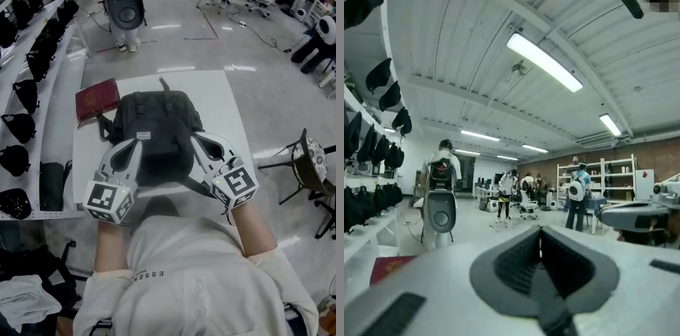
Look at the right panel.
- the surface at (577, 115) depth from viewpoint: 2.75 m
- the surface at (486, 230) z distance from camera: 2.75 m
- line length the surface at (542, 65) to the surface at (577, 115): 2.03 m
- distance camera to the surface at (463, 128): 4.25 m
